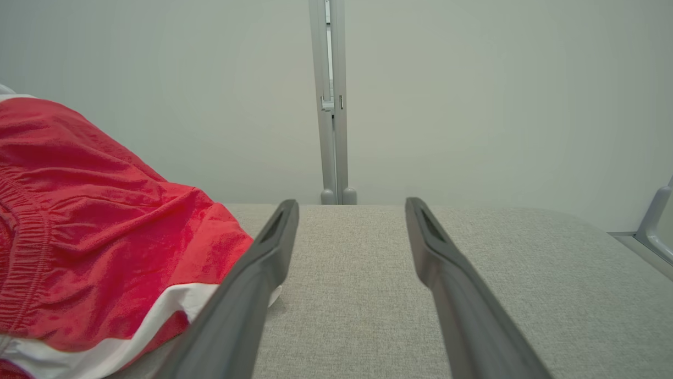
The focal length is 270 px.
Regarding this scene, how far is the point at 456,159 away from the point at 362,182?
0.238 metres

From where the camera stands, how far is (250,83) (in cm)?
62.6

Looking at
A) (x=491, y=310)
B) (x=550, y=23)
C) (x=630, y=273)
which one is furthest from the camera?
(x=550, y=23)

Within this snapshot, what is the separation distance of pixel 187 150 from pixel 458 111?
0.673m

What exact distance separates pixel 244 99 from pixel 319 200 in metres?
0.308

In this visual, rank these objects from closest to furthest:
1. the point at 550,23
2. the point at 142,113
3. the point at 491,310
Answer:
the point at 491,310 → the point at 550,23 → the point at 142,113

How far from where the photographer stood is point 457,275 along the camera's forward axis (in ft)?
0.243

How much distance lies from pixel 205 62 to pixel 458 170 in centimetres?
65.4

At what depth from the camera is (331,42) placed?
58.9cm

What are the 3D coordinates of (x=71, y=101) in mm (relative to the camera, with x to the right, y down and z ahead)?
(-667, -221, 662)

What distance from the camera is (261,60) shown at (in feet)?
1.990

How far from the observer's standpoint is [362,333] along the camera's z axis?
0.224 metres

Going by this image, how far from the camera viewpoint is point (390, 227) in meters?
0.369

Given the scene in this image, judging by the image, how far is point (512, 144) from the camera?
63.2cm

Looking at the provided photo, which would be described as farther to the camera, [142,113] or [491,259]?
[142,113]

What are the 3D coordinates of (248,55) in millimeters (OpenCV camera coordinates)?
(-197, -302, 605)

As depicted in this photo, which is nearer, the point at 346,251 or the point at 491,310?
the point at 491,310

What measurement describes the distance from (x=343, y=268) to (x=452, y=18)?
1.854 ft

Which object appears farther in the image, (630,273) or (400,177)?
(400,177)

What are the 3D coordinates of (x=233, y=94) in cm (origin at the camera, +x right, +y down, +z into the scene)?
(-24.2, -22.4, 63.7)

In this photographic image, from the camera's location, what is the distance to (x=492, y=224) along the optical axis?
37.1cm

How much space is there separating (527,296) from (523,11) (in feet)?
1.911

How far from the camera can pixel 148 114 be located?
665 millimetres
